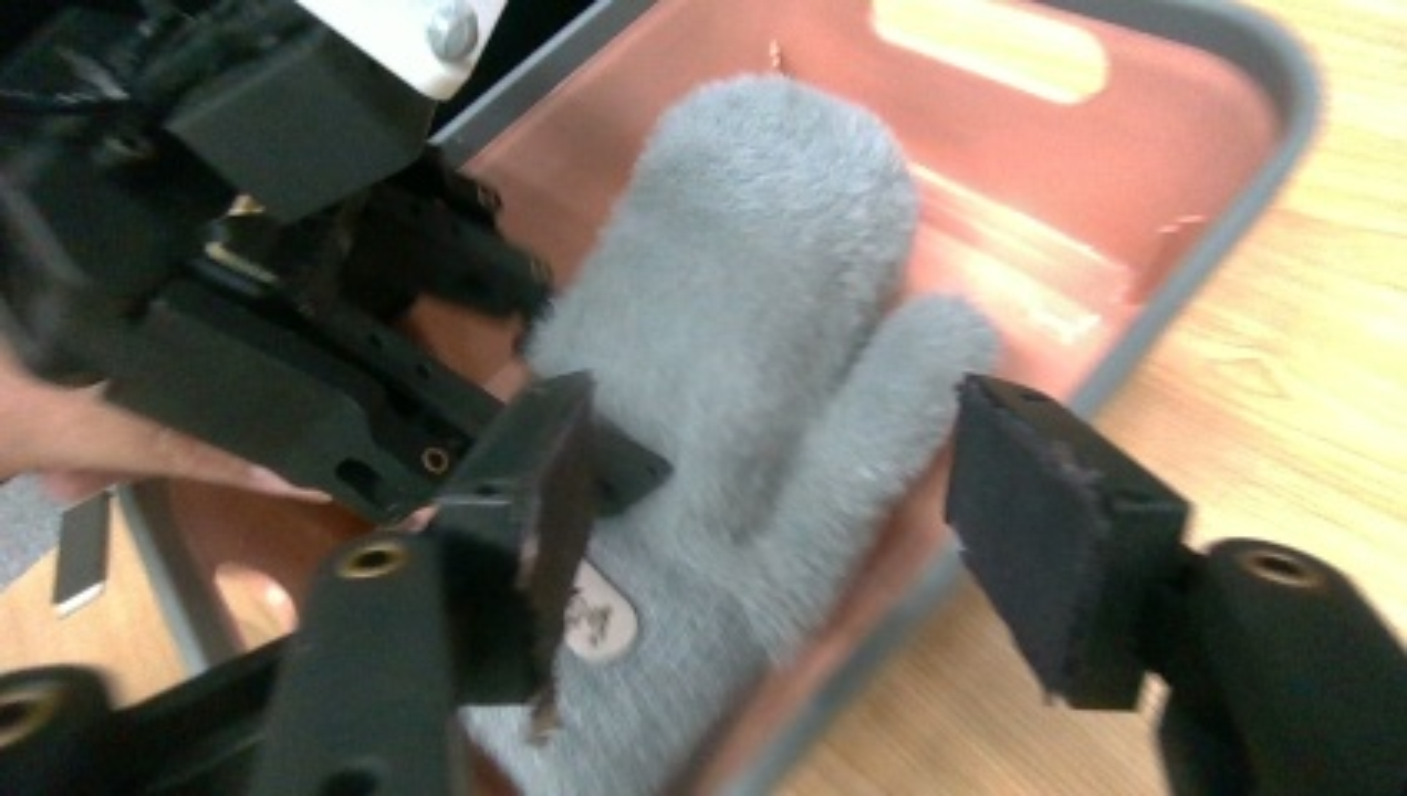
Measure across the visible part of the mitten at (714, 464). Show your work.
Real size: about 9.8 cm
Opposite edges: (528, 348), (860, 555)
Apparent size = sqrt((860 - 528)^2 + (555 - 348)^2) = 391 px
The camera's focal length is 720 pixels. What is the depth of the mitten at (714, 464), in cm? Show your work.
Distance from the camera = focal length * real size / apparent size = 720 * 9.8 / 391 = 18.0 cm
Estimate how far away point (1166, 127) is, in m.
0.190
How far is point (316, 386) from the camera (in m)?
0.100
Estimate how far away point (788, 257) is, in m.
0.186
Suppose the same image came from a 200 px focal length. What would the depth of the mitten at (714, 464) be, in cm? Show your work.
Distance from the camera = focal length * real size / apparent size = 200 * 9.8 / 391 = 5.0 cm
